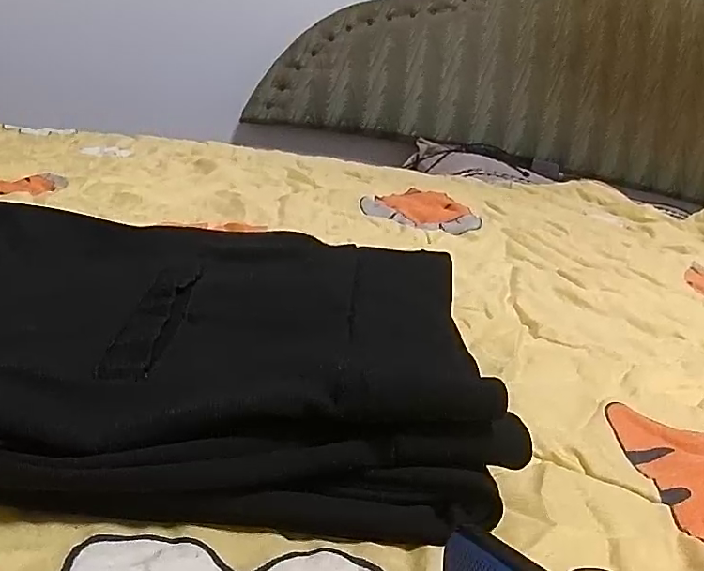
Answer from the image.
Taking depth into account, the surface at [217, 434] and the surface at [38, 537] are 2.0 inches apart.
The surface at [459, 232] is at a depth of 21.2 inches.
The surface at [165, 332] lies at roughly 8.6 inches from the camera.
